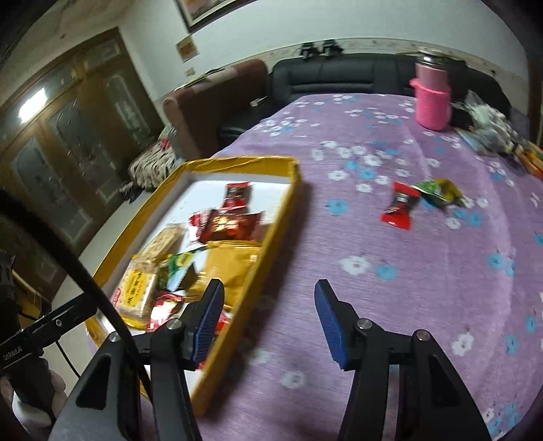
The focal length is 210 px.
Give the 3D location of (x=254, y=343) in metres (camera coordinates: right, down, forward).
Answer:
(-0.013, 0.100, 0.165)

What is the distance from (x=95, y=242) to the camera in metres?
1.93

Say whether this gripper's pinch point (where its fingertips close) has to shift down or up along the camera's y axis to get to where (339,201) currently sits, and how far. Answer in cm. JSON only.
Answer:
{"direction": "up", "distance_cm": 7.2}

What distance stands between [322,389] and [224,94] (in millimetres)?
1541

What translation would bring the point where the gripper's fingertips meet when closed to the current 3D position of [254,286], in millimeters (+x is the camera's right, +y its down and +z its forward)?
(-14, 12, 45)

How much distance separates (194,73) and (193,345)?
261.1 centimetres

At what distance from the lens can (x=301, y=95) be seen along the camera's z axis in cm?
123.6

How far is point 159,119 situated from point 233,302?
3320 mm

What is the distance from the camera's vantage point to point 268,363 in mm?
149

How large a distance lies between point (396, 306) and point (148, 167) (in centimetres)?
216.3

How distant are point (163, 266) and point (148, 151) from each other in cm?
255.4

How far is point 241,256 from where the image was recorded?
20.0 cm

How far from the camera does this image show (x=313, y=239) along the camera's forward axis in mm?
223

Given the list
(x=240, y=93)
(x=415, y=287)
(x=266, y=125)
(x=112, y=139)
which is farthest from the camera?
(x=112, y=139)

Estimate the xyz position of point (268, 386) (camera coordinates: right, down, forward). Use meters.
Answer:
(-0.001, 0.126, 0.135)

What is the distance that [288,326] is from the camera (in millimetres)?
168

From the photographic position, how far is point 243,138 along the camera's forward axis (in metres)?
0.44

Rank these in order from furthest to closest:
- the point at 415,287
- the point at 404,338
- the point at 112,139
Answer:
the point at 112,139, the point at 415,287, the point at 404,338

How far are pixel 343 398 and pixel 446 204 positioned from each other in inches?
9.48

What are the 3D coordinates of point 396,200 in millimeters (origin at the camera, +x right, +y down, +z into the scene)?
(147, -34, 209)

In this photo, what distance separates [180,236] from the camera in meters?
0.28

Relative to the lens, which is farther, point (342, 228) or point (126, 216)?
point (126, 216)

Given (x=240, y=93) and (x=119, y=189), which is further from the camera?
(x=119, y=189)

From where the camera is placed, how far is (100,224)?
7.044ft

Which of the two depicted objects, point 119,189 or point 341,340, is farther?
point 119,189

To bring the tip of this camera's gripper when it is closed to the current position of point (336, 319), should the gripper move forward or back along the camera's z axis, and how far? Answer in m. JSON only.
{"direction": "back", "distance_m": 0.049}

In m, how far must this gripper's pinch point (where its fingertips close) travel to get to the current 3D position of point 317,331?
0.07
